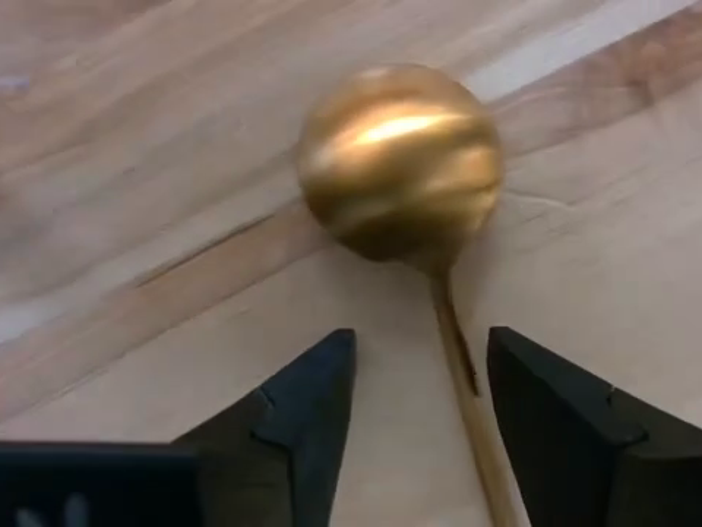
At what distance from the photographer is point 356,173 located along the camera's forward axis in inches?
3.27

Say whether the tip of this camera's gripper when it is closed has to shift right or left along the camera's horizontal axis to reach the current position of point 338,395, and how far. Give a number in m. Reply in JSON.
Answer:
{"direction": "left", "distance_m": 0.020}

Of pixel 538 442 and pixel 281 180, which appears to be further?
pixel 281 180

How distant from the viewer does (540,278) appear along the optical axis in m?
0.105

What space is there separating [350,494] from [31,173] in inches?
3.90

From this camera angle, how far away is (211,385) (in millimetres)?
108

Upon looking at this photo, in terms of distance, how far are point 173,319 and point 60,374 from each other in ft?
0.091

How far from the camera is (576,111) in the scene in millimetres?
97

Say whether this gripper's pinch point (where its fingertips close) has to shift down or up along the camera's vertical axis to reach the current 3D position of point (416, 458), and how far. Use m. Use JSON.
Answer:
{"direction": "down", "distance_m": 0.028}

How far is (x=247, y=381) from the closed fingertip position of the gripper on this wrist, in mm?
41

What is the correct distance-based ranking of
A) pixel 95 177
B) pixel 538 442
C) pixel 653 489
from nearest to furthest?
1. pixel 653 489
2. pixel 538 442
3. pixel 95 177

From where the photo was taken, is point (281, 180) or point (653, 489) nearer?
point (653, 489)

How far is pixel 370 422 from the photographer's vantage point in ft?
0.366

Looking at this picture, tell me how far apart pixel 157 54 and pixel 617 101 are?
0.308ft

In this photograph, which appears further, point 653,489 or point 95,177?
point 95,177

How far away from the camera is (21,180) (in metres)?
0.098

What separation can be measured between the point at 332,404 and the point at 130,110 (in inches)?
2.69

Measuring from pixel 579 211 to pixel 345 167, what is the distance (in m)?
0.055

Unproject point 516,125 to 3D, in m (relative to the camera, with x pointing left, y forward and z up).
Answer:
(-0.035, 0.097, 0.029)

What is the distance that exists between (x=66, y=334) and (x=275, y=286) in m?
0.046

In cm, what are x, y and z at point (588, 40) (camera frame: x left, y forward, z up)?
(-4.9, 9.4, 4.6)

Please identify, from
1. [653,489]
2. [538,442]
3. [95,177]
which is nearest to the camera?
[653,489]

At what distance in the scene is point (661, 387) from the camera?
11.2 cm

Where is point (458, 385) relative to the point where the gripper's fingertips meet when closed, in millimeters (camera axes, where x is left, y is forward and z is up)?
(-8, 1, -9)

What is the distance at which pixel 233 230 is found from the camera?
0.101 m

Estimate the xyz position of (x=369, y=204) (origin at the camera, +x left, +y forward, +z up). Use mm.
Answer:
(-3, 84, 10)

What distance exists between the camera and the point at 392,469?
0.376 ft
